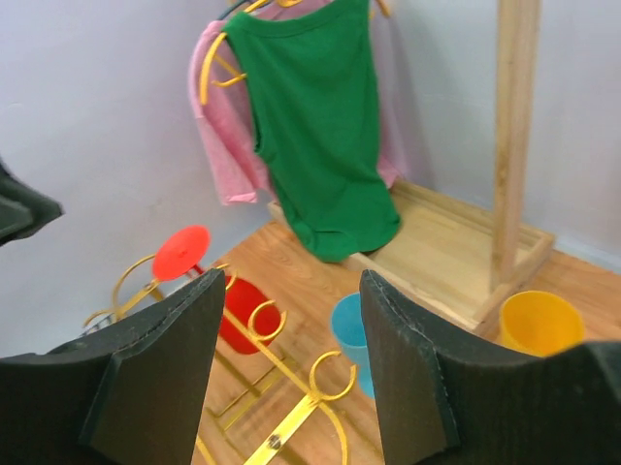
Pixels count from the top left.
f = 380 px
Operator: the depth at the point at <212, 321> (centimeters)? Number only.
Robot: 13.1
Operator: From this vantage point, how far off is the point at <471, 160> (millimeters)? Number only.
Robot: 737
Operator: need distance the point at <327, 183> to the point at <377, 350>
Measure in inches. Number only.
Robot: 25.6
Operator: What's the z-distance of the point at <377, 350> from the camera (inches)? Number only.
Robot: 4.5
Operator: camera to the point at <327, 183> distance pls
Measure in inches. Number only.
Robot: 29.7
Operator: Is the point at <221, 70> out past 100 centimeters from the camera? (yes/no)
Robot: no
